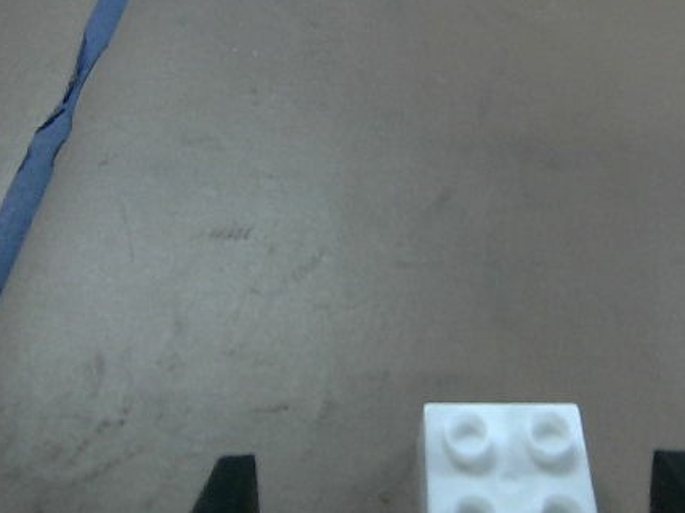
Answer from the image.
<question>How far apart, point to point, are point (299, 460) and the loose white block @ (509, 491)? Round it.</question>
<answer>5 cm.</answer>
<question>Is the loose white block @ (509, 491) at less than 20 cm from the camera?</question>
<answer>Yep.</answer>
<question>Depth to point (429, 143), please. Round it.</question>
<answer>22 cm.</answer>
<question>For point (226, 462) and point (613, 4), which is farther from the camera?</question>
<answer>Point (613, 4).</answer>
<question>which one is more distant point (682, 143) or point (299, 460)</question>
<answer>Point (682, 143).</answer>
<question>Distance to point (494, 105) exceeds distance to point (382, 403) by how much? Round it.</question>
<answer>5 cm.</answer>
<question>Please give distance of point (613, 4) from point (494, 105). Round it.</question>
<answer>7 cm.</answer>
